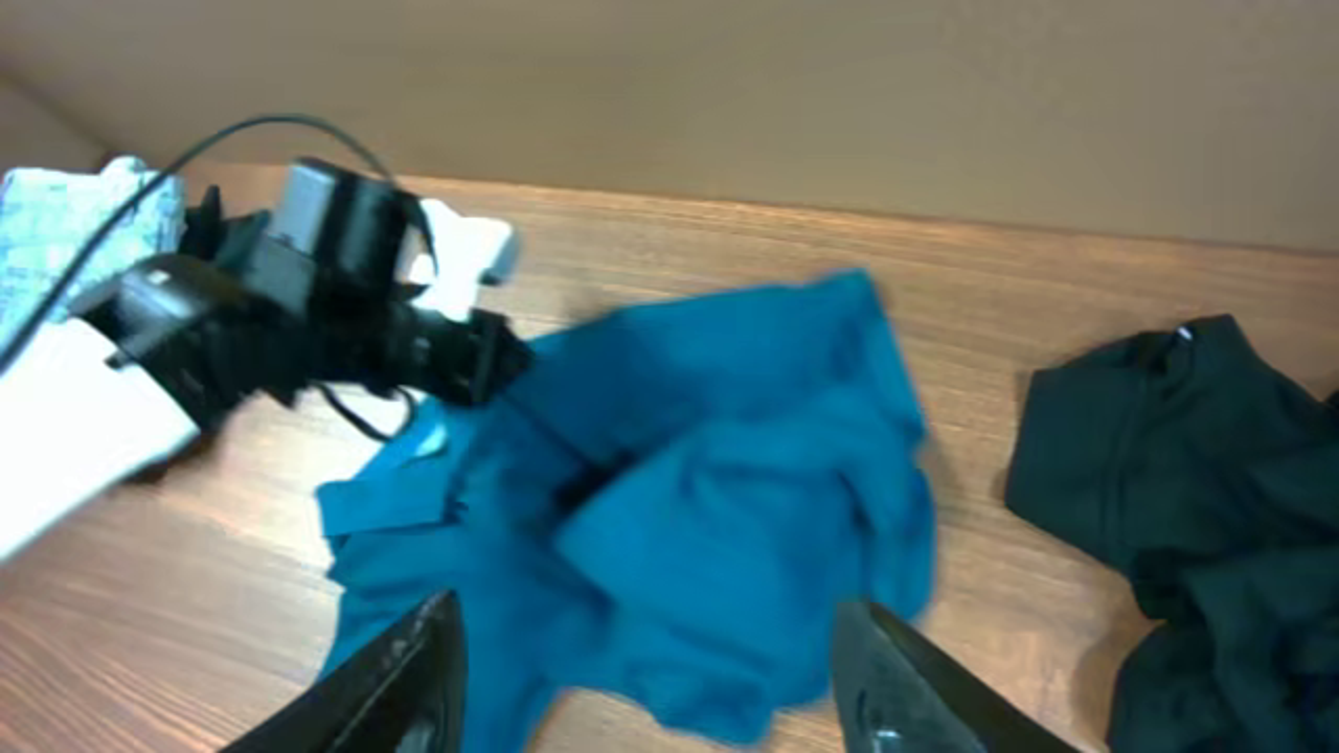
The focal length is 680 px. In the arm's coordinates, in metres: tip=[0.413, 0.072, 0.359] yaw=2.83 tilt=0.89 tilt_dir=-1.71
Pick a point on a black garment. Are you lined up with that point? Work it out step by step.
Black garment: at (1174, 471)
Where the gripper would land if lowered vertically: (783, 681)
Gap right in the image ≈ 0.233 m
Gap up in the image ≈ 0.111 m
Image right, in the arm's axes = (cos(yaw), sin(yaw)) = (cos(2.83), sin(2.83)) = (-0.952, 0.307)
Image up, in the arm's axes = (-sin(yaw), cos(yaw)) = (-0.307, -0.952)
Move = gap right × image right + gap up × image up = 0.233 × (-0.952, 0.307) + 0.111 × (-0.307, -0.952) = (-0.256, -0.034) m
New position = tip + move = (0.413, 0.072) + (-0.256, -0.034) = (0.157, 0.038) m
Distance to move = √((-0.256)² + (-0.034)²) = 0.258 m
Lined up (within 0.02 m)? 0.258 ≥ 0.02, so no
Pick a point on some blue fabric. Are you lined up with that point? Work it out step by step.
Blue fabric: at (649, 511)
Where the gripper would land if lowered vertically: (783, 681)
Gap right in the image ≈ -0.080 m
Gap up in the image ≈ 0.102 m
Image right, in the arm's axes = (cos(yaw), sin(yaw)) = (cos(2.83), sin(2.83)) = (-0.952, 0.307)
Image up, in the arm's axes = (-sin(yaw), cos(yaw)) = (-0.307, -0.952)
Move = gap right × image right + gap up × image up = -0.080 × (-0.952, 0.307) + 0.102 × (-0.307, -0.952) = (0.045, -0.122) m
New position = tip + move = (0.413, 0.072) + (0.045, -0.122) = (0.458, -0.050) m
Distance to move = √(0.045² + (-0.122)²) = 0.130 m
Lined up (within 0.02 m)? 0.130 ≥ 0.02, so no
